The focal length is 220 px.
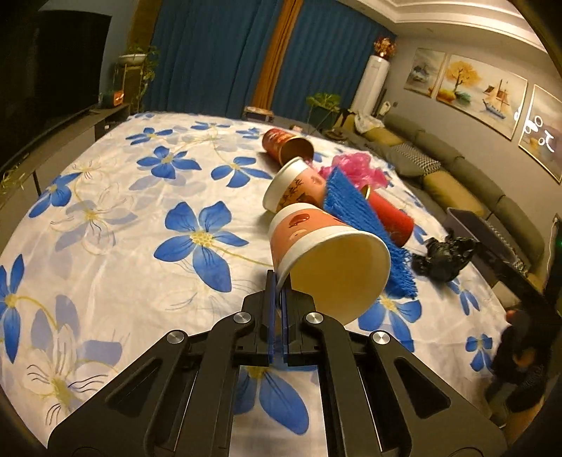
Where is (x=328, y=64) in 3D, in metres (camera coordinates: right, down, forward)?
(0.751, -2.380, 2.481)

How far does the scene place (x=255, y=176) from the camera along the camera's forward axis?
31.1 centimetres

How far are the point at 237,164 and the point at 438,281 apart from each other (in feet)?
1.181

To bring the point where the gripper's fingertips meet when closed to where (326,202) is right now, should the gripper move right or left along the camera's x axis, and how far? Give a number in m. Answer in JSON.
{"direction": "right", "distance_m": 0.042}

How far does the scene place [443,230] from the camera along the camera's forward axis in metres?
0.392

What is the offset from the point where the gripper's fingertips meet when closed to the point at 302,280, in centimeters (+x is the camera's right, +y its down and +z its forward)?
(1.7, 0.5, 1.5)

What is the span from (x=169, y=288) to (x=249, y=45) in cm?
319.7

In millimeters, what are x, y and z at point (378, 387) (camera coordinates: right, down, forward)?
(33, 55, 50)

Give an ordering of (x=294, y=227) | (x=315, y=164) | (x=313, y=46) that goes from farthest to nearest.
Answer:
(x=313, y=46), (x=315, y=164), (x=294, y=227)

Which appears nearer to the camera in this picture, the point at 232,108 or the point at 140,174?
the point at 140,174

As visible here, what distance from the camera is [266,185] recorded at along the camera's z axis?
0.985ft

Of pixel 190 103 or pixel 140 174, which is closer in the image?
pixel 140 174

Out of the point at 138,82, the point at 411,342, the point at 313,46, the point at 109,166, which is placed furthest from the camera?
the point at 313,46

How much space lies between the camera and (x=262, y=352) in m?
0.066

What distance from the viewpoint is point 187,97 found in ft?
8.060

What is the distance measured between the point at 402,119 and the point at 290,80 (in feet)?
5.480

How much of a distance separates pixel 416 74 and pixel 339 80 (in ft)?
4.002

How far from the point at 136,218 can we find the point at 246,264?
12.3 centimetres

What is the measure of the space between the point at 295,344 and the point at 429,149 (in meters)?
2.530

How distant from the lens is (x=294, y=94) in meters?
2.756

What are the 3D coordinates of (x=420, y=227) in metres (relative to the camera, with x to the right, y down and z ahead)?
(0.284, 0.008, 0.360)

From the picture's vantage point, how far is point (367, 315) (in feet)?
0.570

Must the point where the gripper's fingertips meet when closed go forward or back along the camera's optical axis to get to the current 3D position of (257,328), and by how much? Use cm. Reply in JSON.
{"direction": "back", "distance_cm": 5.3}

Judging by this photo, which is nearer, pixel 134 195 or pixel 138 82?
pixel 134 195

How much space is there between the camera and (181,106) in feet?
8.266

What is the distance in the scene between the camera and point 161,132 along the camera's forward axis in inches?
14.29

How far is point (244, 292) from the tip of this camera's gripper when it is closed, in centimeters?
4.6
